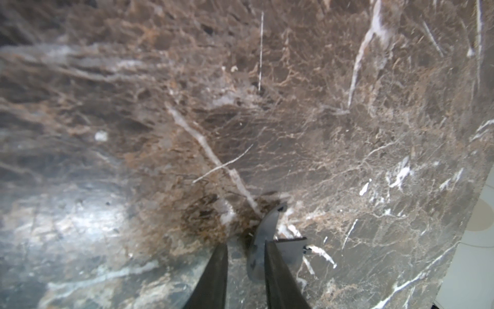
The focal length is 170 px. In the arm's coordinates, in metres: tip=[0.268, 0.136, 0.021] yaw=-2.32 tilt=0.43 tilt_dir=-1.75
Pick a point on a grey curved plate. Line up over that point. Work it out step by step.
Grey curved plate: at (267, 222)
Where the gripper would land: (241, 239)
Gap right in the picture ≈ 0.016 m
Gap up in the picture ≈ 0.009 m
Picture right, in the arm's axes = (cos(yaw), sin(yaw)) = (cos(-2.32), sin(-2.32)) = (-0.681, -0.732)
Picture up, in the arm's axes = (-sin(yaw), cos(yaw)) = (0.732, -0.681)
Move = gap right × picture right + gap up × picture up = 0.016 × (-0.681, -0.732) + 0.009 × (0.732, -0.681) = (-0.004, -0.018) m
New position = tip + move = (0.268, 0.136) + (-0.004, -0.018) = (0.264, 0.118) m
Distance to move = √((-0.004)² + (-0.018)²) = 0.018 m
Lined up before the move (within 0.02 m)? 0.018 < 0.02, so yes
